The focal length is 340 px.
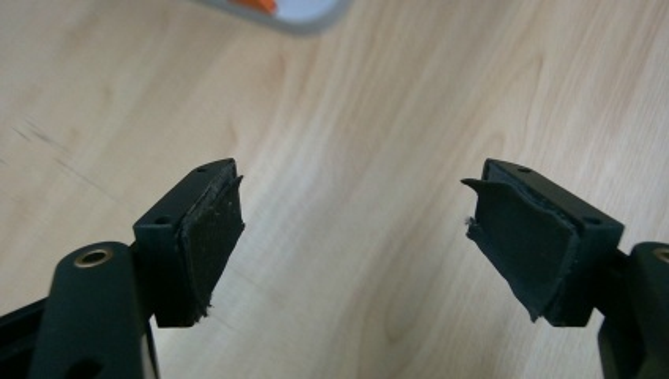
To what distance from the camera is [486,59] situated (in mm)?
179

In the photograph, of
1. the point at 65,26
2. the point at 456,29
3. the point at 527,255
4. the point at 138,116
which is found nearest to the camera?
the point at 527,255

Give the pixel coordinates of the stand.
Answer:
(275, 13)

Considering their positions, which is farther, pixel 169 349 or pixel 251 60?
pixel 251 60

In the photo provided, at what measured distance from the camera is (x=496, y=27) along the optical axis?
184 millimetres

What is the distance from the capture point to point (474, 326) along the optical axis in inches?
5.74

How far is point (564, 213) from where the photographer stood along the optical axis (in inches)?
2.87

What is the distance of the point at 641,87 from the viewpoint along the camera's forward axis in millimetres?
159

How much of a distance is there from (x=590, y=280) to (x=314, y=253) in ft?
0.379

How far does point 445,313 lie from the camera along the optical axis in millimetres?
149

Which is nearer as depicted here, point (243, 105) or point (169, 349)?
point (169, 349)

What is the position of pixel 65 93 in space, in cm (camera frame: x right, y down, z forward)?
(-18.0, -6.4, 22.7)

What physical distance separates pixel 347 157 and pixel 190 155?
9.1 centimetres

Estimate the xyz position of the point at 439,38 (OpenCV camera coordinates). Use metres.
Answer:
(0.059, -0.083, 0.189)

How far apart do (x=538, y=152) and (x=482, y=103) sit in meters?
0.036

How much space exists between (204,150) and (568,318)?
0.180 meters

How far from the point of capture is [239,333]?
0.164 metres

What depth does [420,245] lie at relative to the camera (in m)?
0.159
